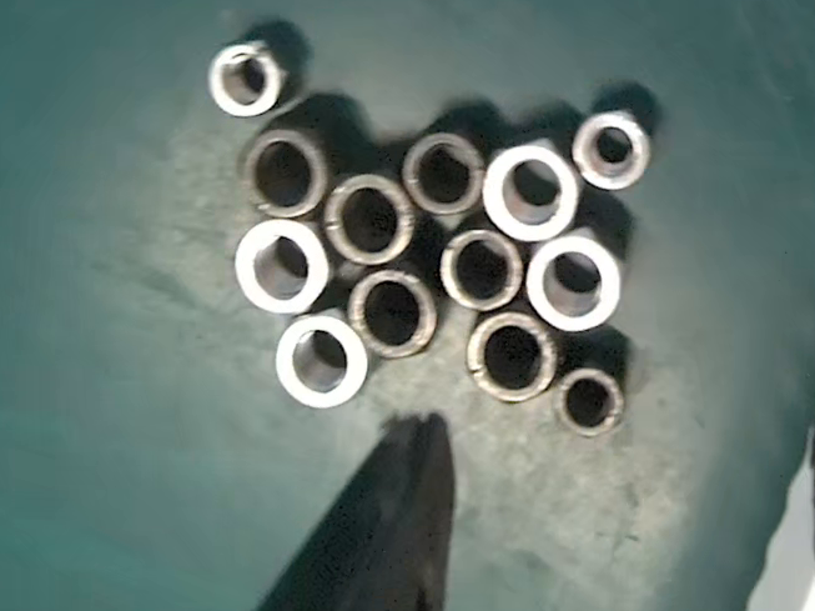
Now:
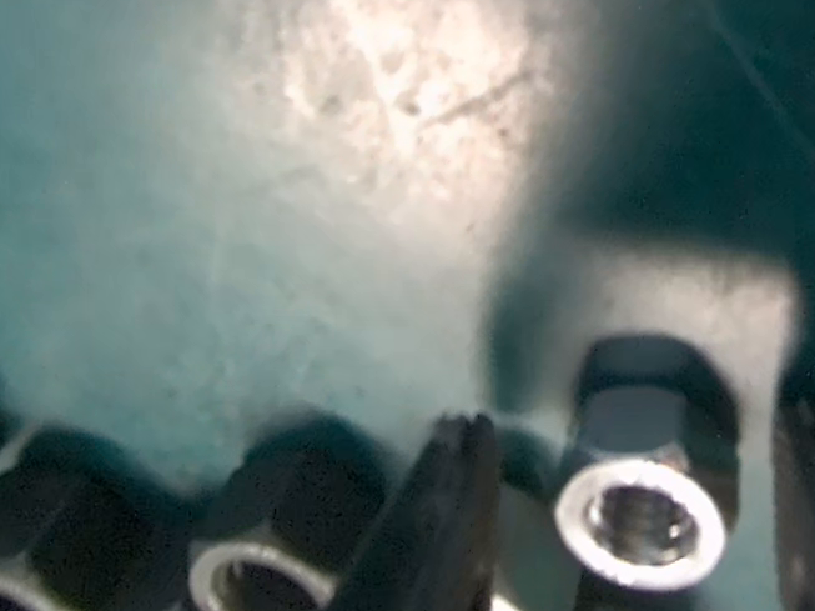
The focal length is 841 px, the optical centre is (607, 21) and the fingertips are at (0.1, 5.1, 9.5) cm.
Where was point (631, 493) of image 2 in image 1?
[610, 132]
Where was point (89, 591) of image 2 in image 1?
[335, 165]
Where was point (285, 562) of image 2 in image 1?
[461, 148]
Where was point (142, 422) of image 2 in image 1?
[380, 99]
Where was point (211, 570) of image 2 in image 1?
[421, 150]
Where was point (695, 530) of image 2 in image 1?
[635, 155]
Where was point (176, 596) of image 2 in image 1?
[391, 165]
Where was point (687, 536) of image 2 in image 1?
[631, 157]
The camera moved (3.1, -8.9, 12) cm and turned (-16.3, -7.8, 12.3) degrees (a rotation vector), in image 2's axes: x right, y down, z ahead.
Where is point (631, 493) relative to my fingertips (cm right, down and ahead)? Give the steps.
In image 1: (610, 132)
Lens distortion: small
With the camera's turn undone = (610, 132) rotated by (16.3, 7.8, -12.3) degrees = (723, -123)
Shift in y = -123 − 493 = -616 px
Pixels from centre = -123 − 21 = -144 px
Depth = (focal length × move down − pixels from centre × move ahead) / shift = (841 × (-8.9) − (-144) × 12) / (-616) = (-7484.9 − (-1728)) / (-616) = -5756.9 / (-616) = 9.3 cm
Right of the camera ≈ 0.3 cm
Down from the camera ≈ 4.9 cm
From the fingertips = (right, down, depth) − fingertips = (0.3, 4.9, 9.3) − (0.1, 5.1, 9.5) = (0.2, -0.2, -0.2) cm
Between the fingers? yes
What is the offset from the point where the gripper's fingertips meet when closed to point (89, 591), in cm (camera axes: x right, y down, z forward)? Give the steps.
In image 1: (335, 165)
Lens distortion: small
With the camera's turn undone = (335, 165) rotated by (16.3, 7.8, -12.3) degrees = (470, -35)
Shift in y = -35 − 591 = -626 px
Pixels from centre = -35 − 21 = -56 px
Depth = (focal length × move down − pixels from centre × move ahead) / shift = (841 × (-8.9) − (-56) × 12) / (-626) = (-7484.9 − (-672)) / (-626) = -6812.9 / (-626) = 10.9 cm
Right of the camera ≈ -6.8 cm
Down from the camera ≈ 6.9 cm
From the fingertips = (right, down, depth) − fingertips = (-6.8, 6.9, 10.9) − (0.1, 5.1, 9.5) = (-6.9, 1.8, 1.4) cm
Between the fingers? no
